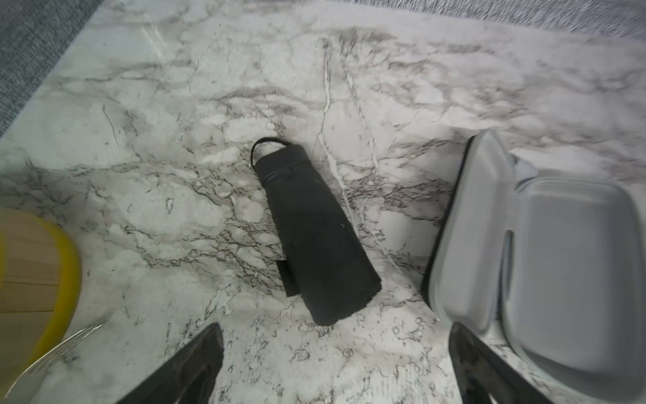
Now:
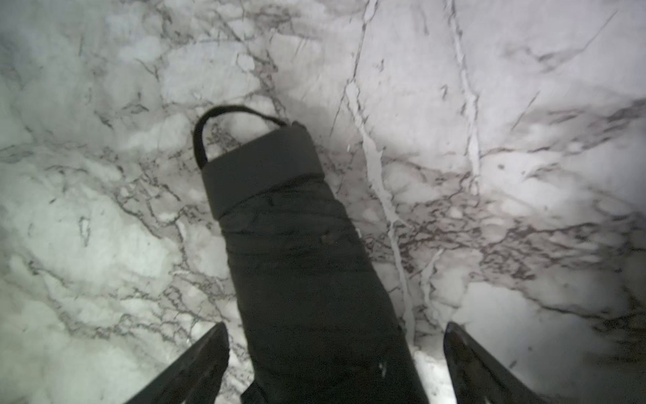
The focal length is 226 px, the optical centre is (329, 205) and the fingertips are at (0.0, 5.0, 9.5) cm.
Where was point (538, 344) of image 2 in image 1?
[413, 234]
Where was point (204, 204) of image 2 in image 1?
[247, 186]
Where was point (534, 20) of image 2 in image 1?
[390, 113]
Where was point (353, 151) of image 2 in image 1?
[323, 160]
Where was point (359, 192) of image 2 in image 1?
[327, 177]
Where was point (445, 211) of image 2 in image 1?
[366, 182]
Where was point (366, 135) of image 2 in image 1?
[328, 153]
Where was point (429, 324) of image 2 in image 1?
[365, 232]
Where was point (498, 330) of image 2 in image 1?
[395, 231]
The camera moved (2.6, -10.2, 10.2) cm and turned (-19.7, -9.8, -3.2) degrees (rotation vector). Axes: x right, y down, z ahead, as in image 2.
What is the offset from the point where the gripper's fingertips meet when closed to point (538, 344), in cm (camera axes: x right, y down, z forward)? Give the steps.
In image 1: (413, 234)
Lens distortion: small
Without the rotation = (413, 234) rotated by (19.7, 9.8, 3.2) degrees = (462, 161)
Parallax in y = 161 - 344 = -183 px
Pixels from centre = 161 - 205 = -44 px
Depth = (focal length × move down - pixels from centre × move ahead) / parallax = (226 × (-10.2) - (-44) × 10.2) / (-183) = (-2305.2 - (-448.8)) / (-183) = -1856.4 / (-183) = 10.1 cm
Right of the camera ≈ 9.4 cm
Down from the camera ≈ 5.8 cm
From the fingertips = (right, down, depth) - fingertips = (9.4, 5.8, 10.1) - (0.0, 5.0, 9.5) = (9.4, 0.8, 0.6) cm
Between the fingers? no
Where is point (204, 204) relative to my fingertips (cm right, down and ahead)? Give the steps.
In image 1: (247, 186)
Lens distortion: small
Without the rotation = (247, 186) rotated by (19.7, 9.8, 3.2) degrees = (287, 101)
Parallax in y = 101 - 204 = -103 px
Pixels from centre = 101 - 205 = -104 px
Depth = (focal length × move down - pixels from centre × move ahead) / parallax = (226 × (-10.2) - (-104) × 10.2) / (-103) = (-2305.2 - (-1060.8)) / (-103) = -1244.4 / (-103) = 12.1 cm
Right of the camera = (x - centre x) × depth / focal length = (204 - 329) × 12.1 / 226 = -6.7 cm
Down from the camera = (y - centre y) × depth / focal length = (204 - 205) × 12.1 / 226 = -0.1 cm
From the fingertips = (right, down, depth) - fingertips = (-6.7, -0.1, 12.1) - (0.0, 5.0, 9.5) = (-6.7, -5.1, 2.6) cm
Between the fingers? no
